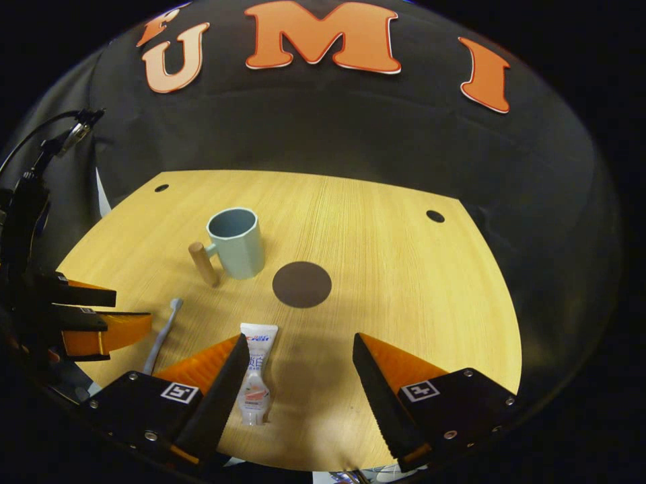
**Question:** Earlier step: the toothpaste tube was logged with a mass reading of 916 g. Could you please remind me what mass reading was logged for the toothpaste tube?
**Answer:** It was 916 g.

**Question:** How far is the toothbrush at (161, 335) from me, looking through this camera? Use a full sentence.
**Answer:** Looking through the camera, the toothbrush at (161, 335) is about 0.210 m away.

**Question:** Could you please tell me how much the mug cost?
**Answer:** I'm afraid the mug's price can't be told from a photo.

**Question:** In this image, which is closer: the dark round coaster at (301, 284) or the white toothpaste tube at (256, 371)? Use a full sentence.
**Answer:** Checking the dark round coaster at (301, 284) against the white toothpaste tube at (256, 371), the one with less depth is the white toothpaste tube.

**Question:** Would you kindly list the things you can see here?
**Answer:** I can see a mug, a wooden cylinder-like piece beside it, a toothbrush, a toothpaste tube, a dark round disc, a wooden tabletop, orange letters on a dark backdrop, and robot grippers.

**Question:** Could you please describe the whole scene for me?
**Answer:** A light wooden table stands in front of a dark backdrop decorated with large orange letters. A pale blue-green mug, a toothbrush and a toothpaste tube are on the table, near a dark round disc. Black and orange gripper fingers reach in from the bottom, and another gripper is visible at the left.

